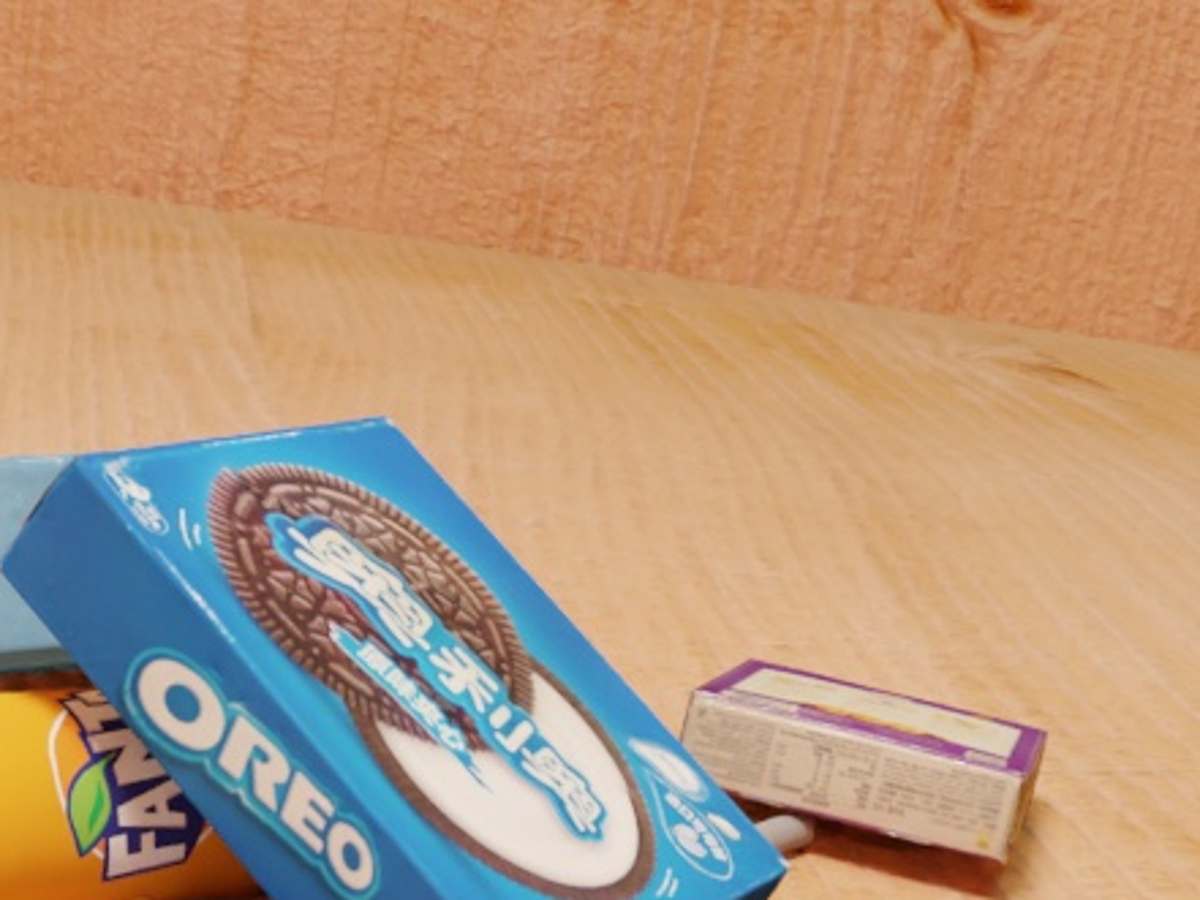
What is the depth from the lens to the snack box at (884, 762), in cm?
109.0
